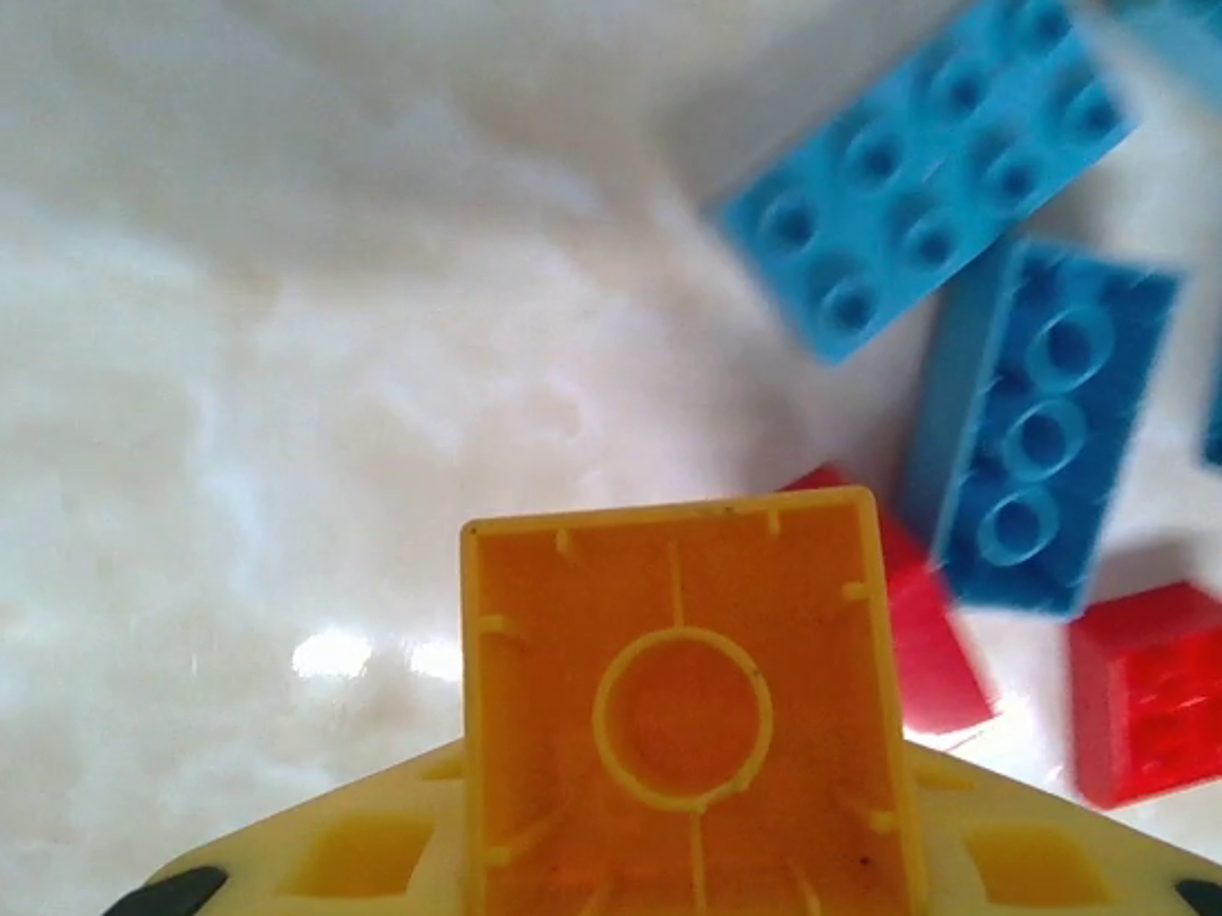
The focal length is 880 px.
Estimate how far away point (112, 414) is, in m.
0.15
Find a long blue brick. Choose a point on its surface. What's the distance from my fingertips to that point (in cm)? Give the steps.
Where the fingertips would meet: pixel (701, 781), depth ~ 9.4 cm
Long blue brick: pixel (1048, 329), depth ~ 14.5 cm
Forward = object depth - fingertip depth = 14.5 - 9.4 = 5.1 cm
Right of the fingertips ~ 5.8 cm
Down from the fingertips ~ -5.6 cm
Straight-line distance = sqrt(forward**2 + right**2 + down**2) = sqrt(5.1**2 + 5.8**2 + (-5.6)**2) = 9.5 cm
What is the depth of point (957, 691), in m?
0.13
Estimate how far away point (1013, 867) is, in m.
0.07
